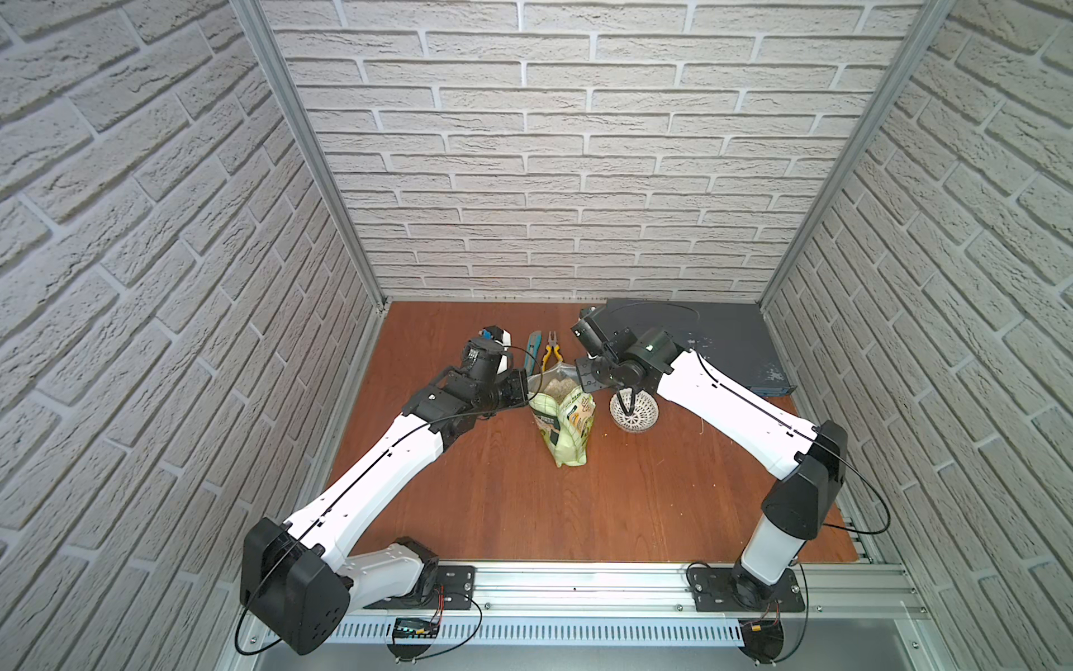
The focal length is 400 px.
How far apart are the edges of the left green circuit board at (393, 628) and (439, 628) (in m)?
0.088
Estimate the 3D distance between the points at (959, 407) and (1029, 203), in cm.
31.9
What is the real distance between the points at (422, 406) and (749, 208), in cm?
93.6
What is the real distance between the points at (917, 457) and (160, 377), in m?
1.241
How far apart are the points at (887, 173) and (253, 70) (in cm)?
124.1
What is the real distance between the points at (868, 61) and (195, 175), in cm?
119.4
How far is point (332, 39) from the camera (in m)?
0.758
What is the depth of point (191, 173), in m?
0.604
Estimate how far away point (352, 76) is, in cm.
80.0
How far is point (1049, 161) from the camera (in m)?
0.543
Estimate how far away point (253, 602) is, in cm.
42.0
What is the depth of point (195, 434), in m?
0.623
